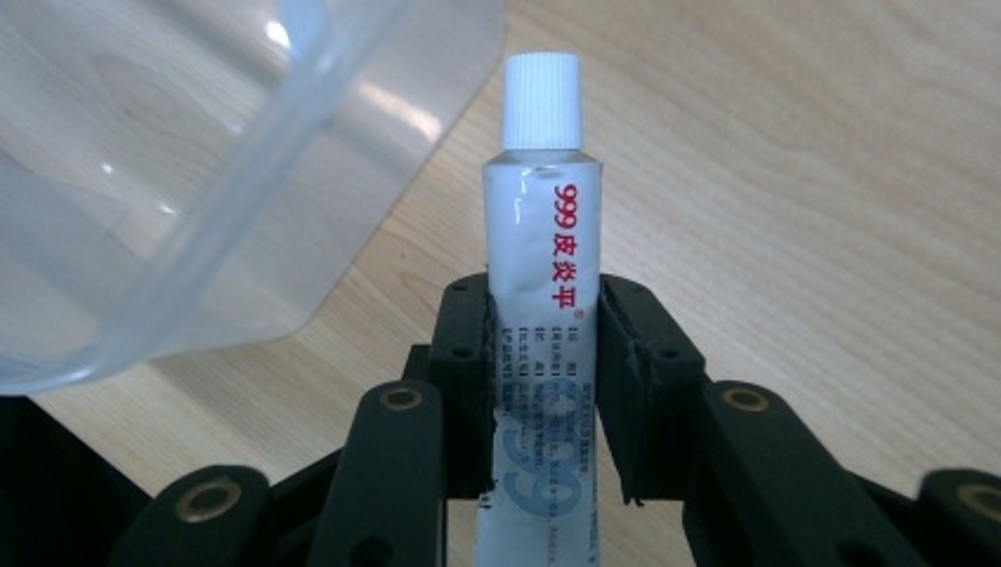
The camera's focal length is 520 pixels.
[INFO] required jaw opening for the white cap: 1.4 cm.
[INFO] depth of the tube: 9.3 cm.
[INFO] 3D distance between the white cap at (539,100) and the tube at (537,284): 3.3 cm.
